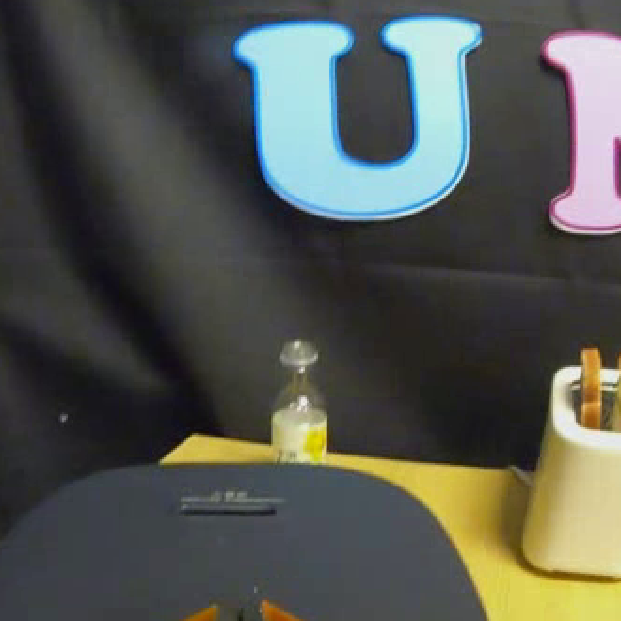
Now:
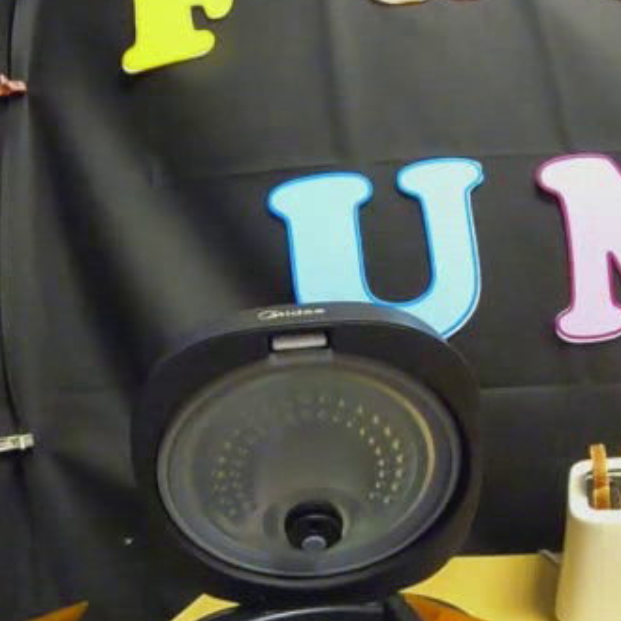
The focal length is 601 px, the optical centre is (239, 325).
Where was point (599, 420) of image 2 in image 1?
[592, 325]
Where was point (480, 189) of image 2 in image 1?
[477, 52]
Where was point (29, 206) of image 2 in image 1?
out of view
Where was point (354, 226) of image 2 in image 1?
[330, 79]
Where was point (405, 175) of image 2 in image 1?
[392, 30]
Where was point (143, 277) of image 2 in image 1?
[90, 130]
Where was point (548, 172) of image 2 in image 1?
[555, 44]
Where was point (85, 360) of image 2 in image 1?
[24, 221]
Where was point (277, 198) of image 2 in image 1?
[245, 44]
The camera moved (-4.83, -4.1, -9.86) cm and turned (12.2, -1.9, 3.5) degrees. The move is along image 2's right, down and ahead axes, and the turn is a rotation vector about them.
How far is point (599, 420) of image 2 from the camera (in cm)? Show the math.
Match in image 1: (592, 325)
Lens distortion: too large to triangulate
Depth by eye ≈ 77.8 cm
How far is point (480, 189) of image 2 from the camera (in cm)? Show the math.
Match in image 1: (477, 52)
Lens distortion: too large to triangulate
Depth by eye ≈ 84.3 cm
